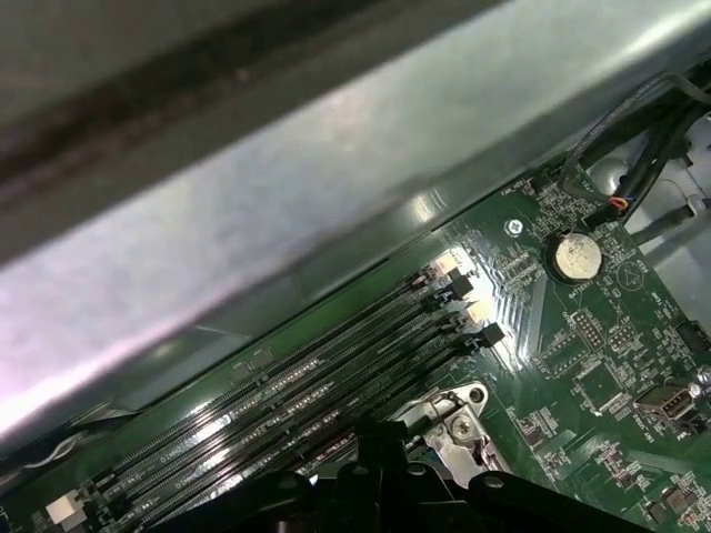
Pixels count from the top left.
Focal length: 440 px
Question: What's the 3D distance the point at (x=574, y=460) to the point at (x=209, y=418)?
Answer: about 5.6 inches

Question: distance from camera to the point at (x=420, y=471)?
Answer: about 4.5 inches

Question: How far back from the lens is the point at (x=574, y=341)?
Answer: about 7.1 inches

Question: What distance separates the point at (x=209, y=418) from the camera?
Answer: about 6.3 inches

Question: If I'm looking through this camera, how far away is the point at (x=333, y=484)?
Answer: about 4.4 inches

